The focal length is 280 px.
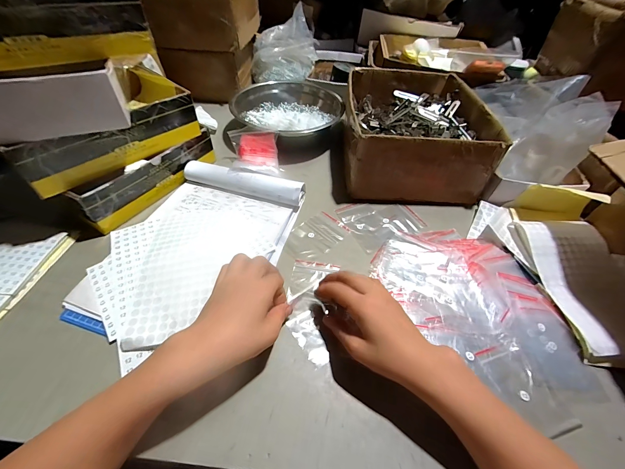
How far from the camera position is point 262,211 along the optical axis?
464 millimetres

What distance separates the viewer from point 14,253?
0.39 m

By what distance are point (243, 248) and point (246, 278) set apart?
0.11 metres

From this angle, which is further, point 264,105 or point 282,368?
point 264,105

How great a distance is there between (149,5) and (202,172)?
0.41 m

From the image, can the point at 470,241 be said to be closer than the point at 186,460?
No

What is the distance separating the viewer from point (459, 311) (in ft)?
1.23

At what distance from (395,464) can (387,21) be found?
0.95 meters

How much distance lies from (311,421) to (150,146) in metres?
0.45

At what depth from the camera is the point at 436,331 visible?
1.167 ft

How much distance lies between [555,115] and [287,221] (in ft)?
1.56

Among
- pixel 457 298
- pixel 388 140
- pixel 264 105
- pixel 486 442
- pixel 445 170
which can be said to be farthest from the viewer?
pixel 264 105

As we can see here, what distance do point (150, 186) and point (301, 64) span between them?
21.35 inches

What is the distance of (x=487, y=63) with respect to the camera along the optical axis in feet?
2.02

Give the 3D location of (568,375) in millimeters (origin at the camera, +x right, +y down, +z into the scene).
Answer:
(302, 166, 327)

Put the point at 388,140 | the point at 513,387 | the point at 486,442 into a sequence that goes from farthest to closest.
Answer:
1. the point at 388,140
2. the point at 513,387
3. the point at 486,442

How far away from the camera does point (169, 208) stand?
1.528 feet

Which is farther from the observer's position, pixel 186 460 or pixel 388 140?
pixel 388 140

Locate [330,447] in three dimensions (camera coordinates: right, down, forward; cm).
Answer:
(1.8, 21.3, 27.5)

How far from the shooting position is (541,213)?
0.52 meters

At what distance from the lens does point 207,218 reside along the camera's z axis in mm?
442

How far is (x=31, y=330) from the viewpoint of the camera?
33.1 cm

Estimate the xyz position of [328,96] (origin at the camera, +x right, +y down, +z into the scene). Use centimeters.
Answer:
(3.6, -30.8, 61.7)
